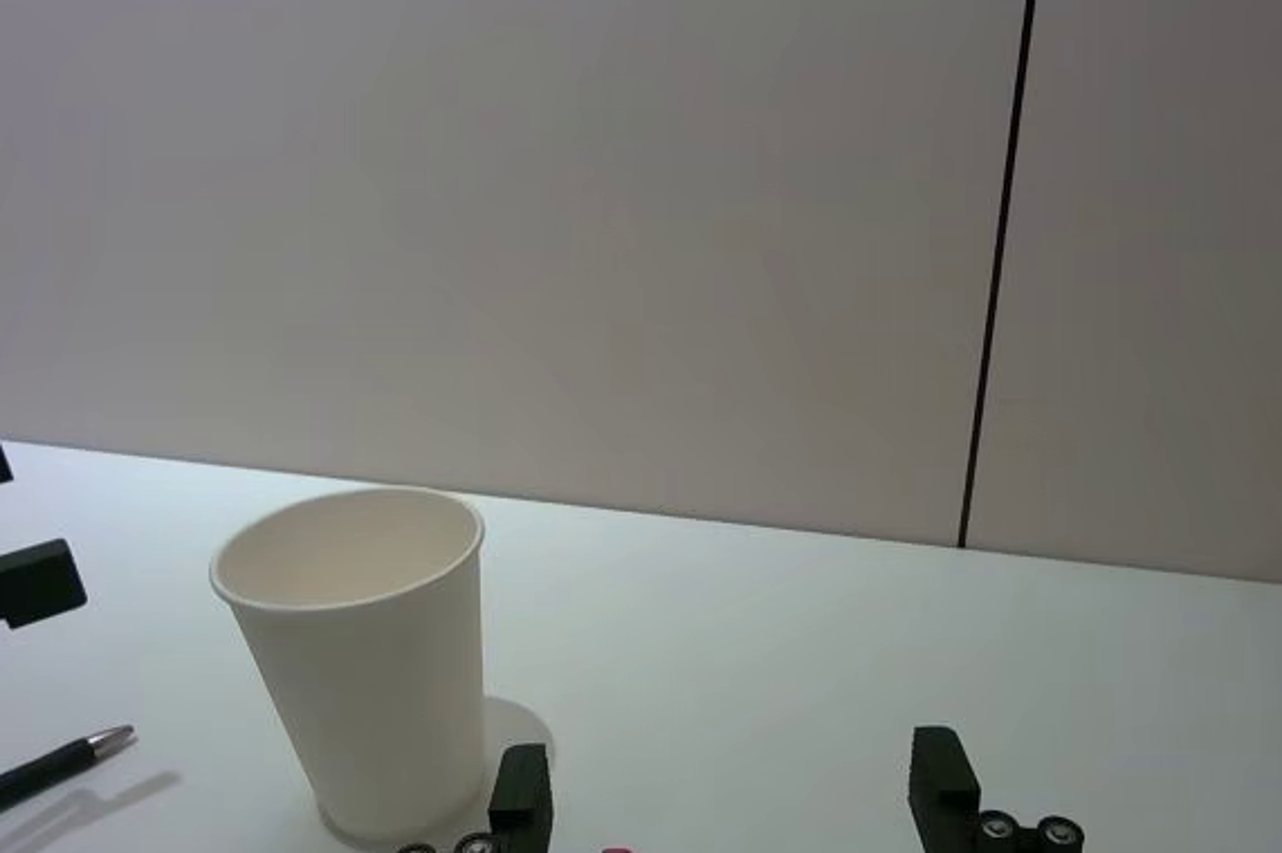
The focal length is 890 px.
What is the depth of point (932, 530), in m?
0.52
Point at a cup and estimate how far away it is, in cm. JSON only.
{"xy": [367, 649], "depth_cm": 27.8}
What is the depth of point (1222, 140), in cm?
38.3
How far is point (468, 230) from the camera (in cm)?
50.1
